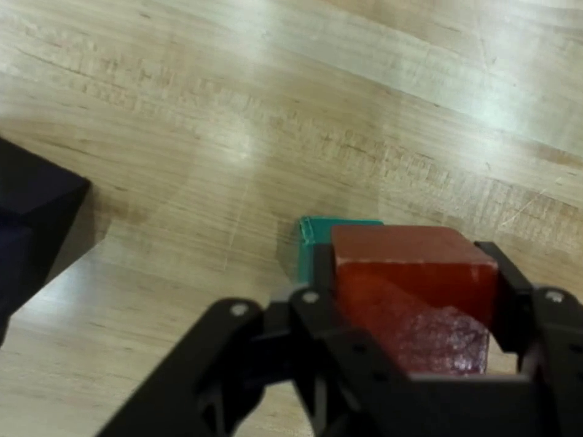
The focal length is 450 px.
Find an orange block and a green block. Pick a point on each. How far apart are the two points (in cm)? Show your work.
Orange block: at (422, 259), depth ≈ 14.1 cm
Green block: at (315, 226), depth ≈ 22.7 cm
Gap in the image plane ≈ 3.6 cm
Depth gap = 22.7 − 14.1 = 8.6 cm
Distance = √(gap in the image plane² + depth gap²) = √(3.6² + 8.6²) = 9.3 cm
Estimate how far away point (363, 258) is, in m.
0.139
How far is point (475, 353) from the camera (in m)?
0.144
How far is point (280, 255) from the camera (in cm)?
25.1
